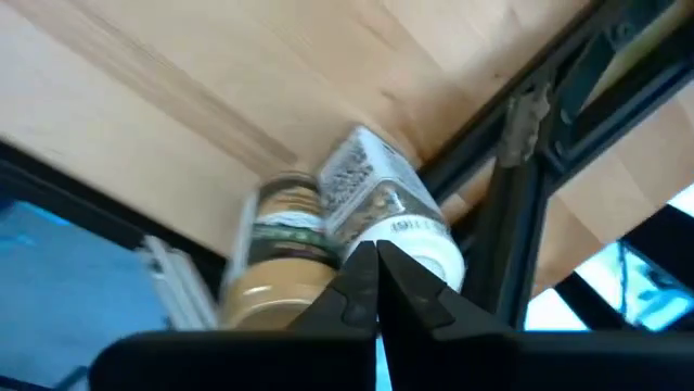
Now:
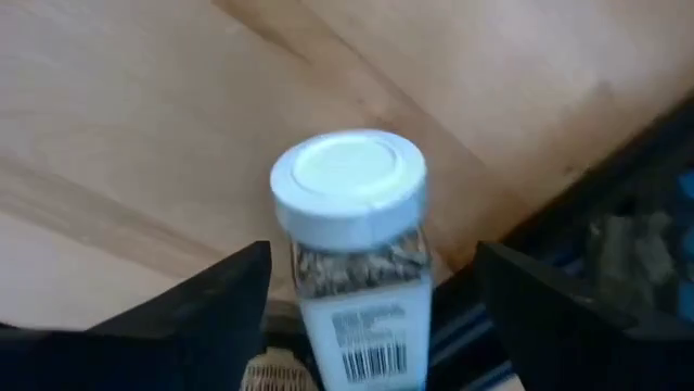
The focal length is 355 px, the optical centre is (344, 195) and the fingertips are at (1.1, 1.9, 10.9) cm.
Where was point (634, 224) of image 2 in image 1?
[534, 95]
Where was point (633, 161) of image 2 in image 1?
[536, 63]
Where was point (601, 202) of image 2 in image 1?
[515, 90]
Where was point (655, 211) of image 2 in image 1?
[545, 85]
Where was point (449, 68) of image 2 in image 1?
out of view
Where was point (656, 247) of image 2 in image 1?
[543, 102]
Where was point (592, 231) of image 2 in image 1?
[510, 107]
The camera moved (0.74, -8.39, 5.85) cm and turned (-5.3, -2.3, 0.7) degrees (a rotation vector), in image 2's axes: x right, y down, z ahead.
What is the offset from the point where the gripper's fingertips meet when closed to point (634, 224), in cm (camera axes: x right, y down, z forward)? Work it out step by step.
Match in image 1: (534, 95)
Lens distortion: small
Without the rotation = (534, 95) rotated by (5.3, 2.3, -0.7) degrees = (558, 53)
Parallax in y = 53 − 224 = -171 px
Pixels from centre = 53 − 195 = -142 px
Depth = (focal length × move down − pixels from centre × move ahead) ÷ parallax = (355 × (-8.39) − (-142) × 5.85) ÷ (-171) = (-2978.45 − (-830.7)) ÷ (-171) = -2147.75 ÷ (-171) = 12.6 cm
Right of the camera = (x − centre x) × depth ÷ focal length = (634 − 344) × 12.6 ÷ 355 = 10.3 cm
Down from the camera = (y − centre y) × depth ÷ focal length = (224 − 195) × 12.6 ÷ 355 = 1.0 cm
Offset = (right, down, depth) − fingertips = (10.3, 1.0, 12.6) − (1.1, 1.9, 10.9) = (9.2, -0.9, 1.7) cm
If I closed now, would that point be between the fingertips? no
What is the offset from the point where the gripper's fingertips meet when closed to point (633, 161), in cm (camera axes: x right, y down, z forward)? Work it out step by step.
Match in image 1: (536, 63)
Lens distortion: small
Without the rotation = (536, 63) rotated by (5.3, 2.3, -0.7) degrees = (561, 18)
Parallax in y = 18 − 161 = -143 px
Pixels from centre = 18 − 195 = -177 px
Depth = (focal length × move down − pixels from centre × move ahead) ÷ parallax = (355 × (-8.39) − (-177) × 5.85) ÷ (-143) = (-2978.45 − (-1035.45)) ÷ (-143) = -1943 ÷ (-143) = 13.6 cm
Right of the camera = (x − centre x) × depth ÷ focal length = (633 − 344) × 13.6 ÷ 355 = 11.1 cm
Down from the camera = (y − centre y) × depth ÷ focal length = (161 − 195) × 13.6 ÷ 355 = -1.3 cm
Offset = (right, down, depth) − fingertips = (11.1, -1.3, 13.6) − (1.1, 1.9, 10.9) = (10.0, -3.2, 2.7) cm
If I closed now, would that point be between the fingertips? no
